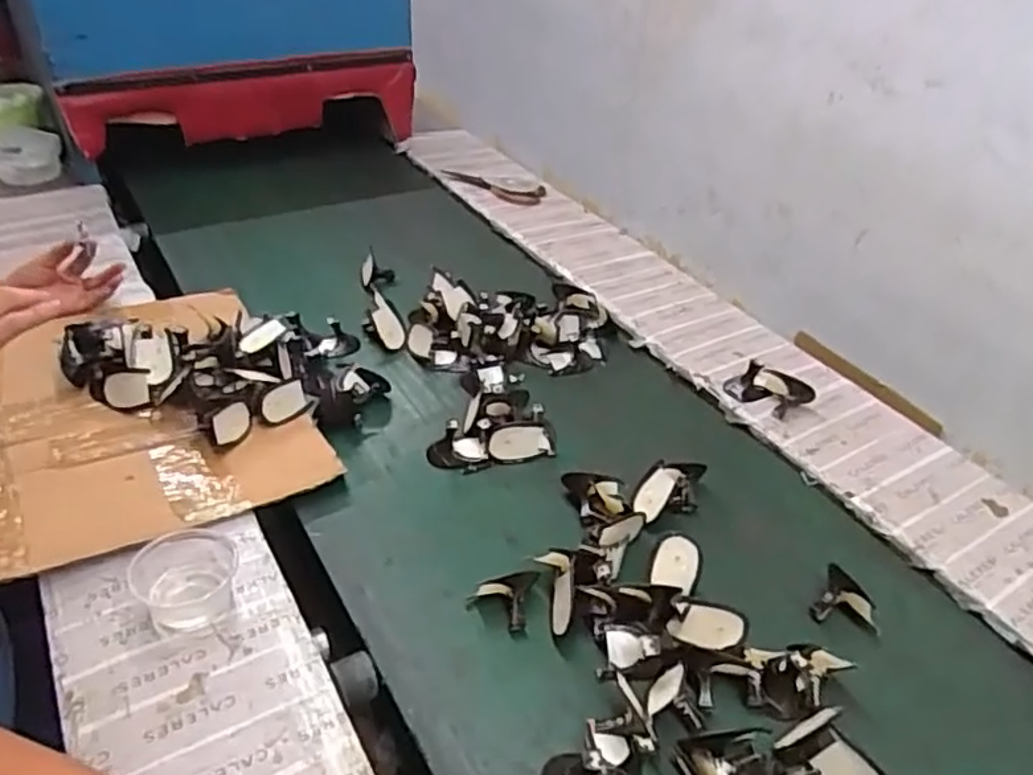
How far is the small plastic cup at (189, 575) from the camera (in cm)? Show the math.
Edges: (125, 573), (236, 573)
Real size ≈ 10.1 cm
Apparent size = 236 - 125 = 111 px
Focal length ≈ 760 px
Depth = focal length * real size / apparent size = 760 * 10.1 / 111 = 69.2 cm
